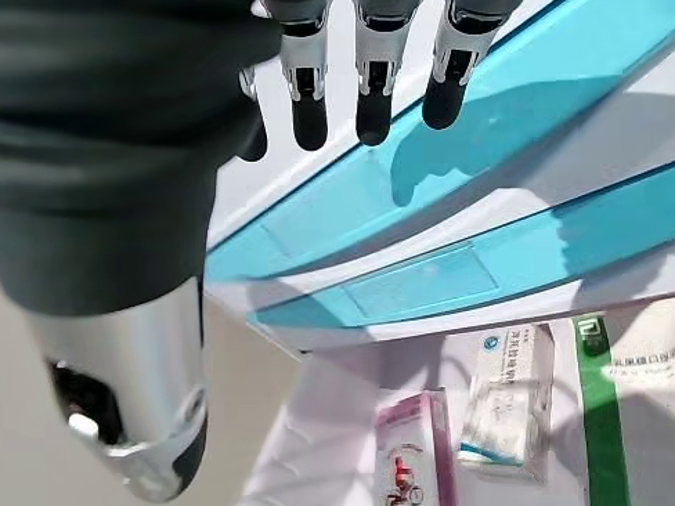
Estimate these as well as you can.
As far as I can tell, pixel (x=298, y=306) is 15.2 in from the camera.
As far as I can tell, pixel (x=259, y=181) is 10.8 in from the camera.
As far as I can tell, pixel (x=437, y=479) is 14.5 in from the camera.
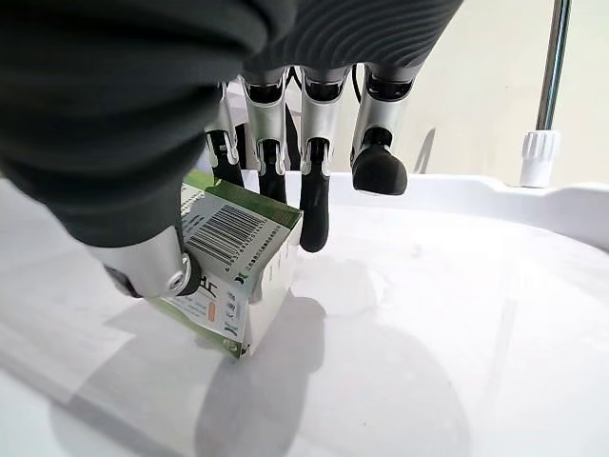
As far as I can tell, the small green-and-white cardboard medicine box at (x=233, y=276) is 3.7 in from the camera.
As far as I can tell, pixel (x=211, y=213) is 4.3 in from the camera.
As far as I can tell, pixel (x=208, y=256) is 3.8 in from the camera.
